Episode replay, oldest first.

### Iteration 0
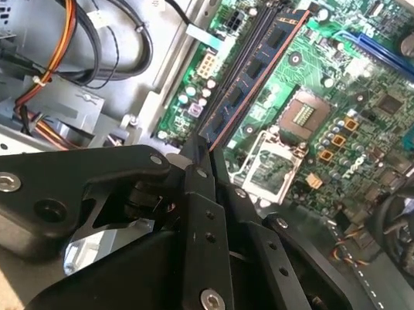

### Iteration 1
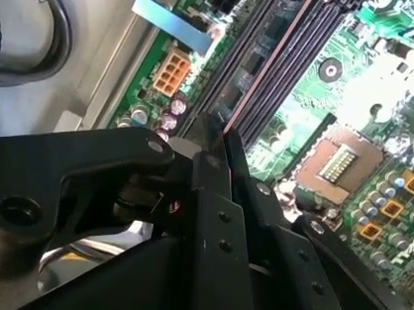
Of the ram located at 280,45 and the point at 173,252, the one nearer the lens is the point at 173,252.
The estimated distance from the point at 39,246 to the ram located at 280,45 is 5.7 inches.
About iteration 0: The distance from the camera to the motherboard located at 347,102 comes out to 11.6 inches.
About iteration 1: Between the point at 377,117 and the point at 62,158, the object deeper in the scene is the point at 377,117.
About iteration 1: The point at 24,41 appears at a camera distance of 7.3 inches.
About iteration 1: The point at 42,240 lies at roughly 2.6 inches from the camera.
